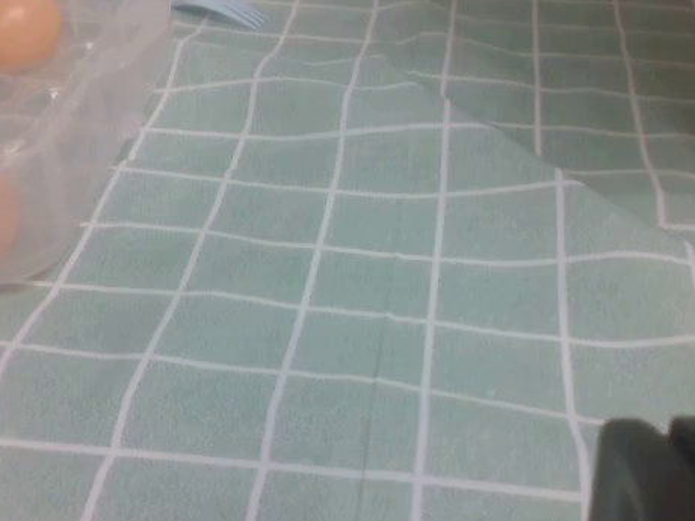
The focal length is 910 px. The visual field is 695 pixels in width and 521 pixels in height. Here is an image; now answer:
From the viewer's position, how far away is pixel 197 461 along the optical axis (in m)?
0.273

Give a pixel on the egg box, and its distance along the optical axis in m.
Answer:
(80, 121), 0.347 m

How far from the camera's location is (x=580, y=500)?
262 millimetres

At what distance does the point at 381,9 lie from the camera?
0.533 meters

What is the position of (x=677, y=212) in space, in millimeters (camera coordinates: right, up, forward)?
(135, 19, 384)

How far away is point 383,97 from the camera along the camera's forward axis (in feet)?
1.454

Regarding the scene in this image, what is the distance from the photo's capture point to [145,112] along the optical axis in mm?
435

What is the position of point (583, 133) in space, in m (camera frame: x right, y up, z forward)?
(0.108, 0.058, 0.430)

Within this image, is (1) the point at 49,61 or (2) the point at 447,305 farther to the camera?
(1) the point at 49,61

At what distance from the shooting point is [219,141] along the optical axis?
0.418 metres

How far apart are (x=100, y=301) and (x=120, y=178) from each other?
80mm

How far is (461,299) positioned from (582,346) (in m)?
0.046

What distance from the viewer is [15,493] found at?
0.868 ft

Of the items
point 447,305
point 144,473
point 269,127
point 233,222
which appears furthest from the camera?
point 269,127

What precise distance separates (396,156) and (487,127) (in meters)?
0.045

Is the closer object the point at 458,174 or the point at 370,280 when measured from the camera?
the point at 370,280

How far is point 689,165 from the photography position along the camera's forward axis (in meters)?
0.412

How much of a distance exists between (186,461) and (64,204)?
0.400ft
